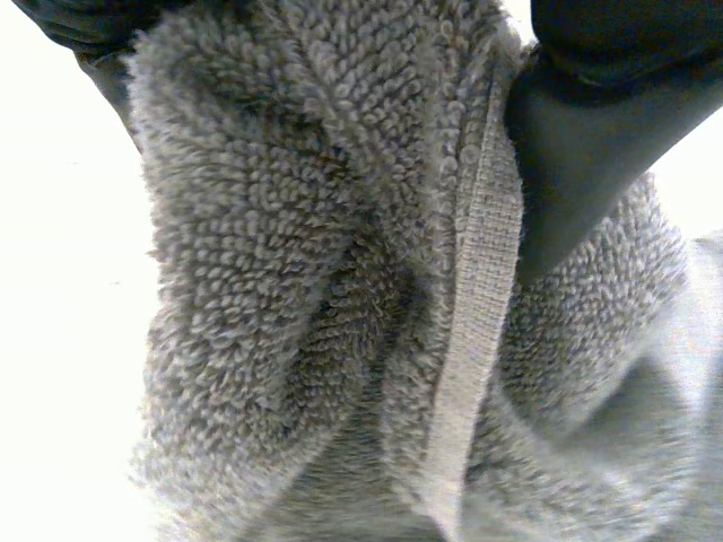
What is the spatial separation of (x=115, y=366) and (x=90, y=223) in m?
0.199

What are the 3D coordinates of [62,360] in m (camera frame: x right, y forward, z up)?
(-0.407, 0.596, -0.117)

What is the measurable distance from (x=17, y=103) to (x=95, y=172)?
110 mm

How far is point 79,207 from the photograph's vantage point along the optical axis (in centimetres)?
58.1

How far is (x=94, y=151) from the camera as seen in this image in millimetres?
580

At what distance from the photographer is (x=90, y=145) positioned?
0.577 m

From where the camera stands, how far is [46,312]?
22.86 inches

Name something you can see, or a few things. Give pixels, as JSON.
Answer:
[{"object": "hem", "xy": [480, 306]}]

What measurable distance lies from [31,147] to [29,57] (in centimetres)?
10.8

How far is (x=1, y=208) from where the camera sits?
54.5 cm

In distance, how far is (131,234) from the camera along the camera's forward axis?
0.613 metres

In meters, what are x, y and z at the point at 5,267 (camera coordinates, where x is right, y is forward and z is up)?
(-0.452, 0.555, 0.010)

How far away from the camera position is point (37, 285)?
572mm

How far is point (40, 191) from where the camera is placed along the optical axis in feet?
1.838

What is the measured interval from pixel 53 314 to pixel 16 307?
41mm
